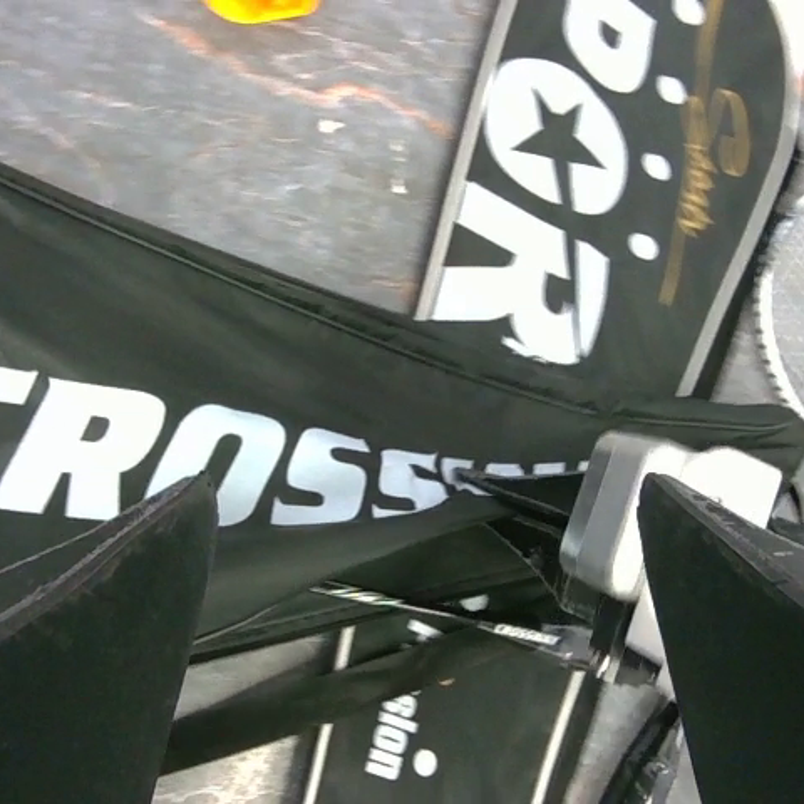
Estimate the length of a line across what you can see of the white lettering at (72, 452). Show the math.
Actual size ≈ 3.8 cm
Edge pixels: (27, 430), (119, 475)
Size in pixels = √((119 − 27)² + (475 − 430)²) = 102 px
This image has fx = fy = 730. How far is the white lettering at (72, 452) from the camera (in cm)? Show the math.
Depth = focal length × actual size ÷ size in pixels = 730 × 3.8 ÷ 102 = 27.2 cm
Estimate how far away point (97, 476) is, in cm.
28.6
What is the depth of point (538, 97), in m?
0.43
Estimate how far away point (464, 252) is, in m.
0.39
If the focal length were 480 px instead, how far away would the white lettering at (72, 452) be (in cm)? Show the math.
Depth = focal length × actual size ÷ size in pixels = 480 × 3.8 ÷ 102 = 17.9 cm
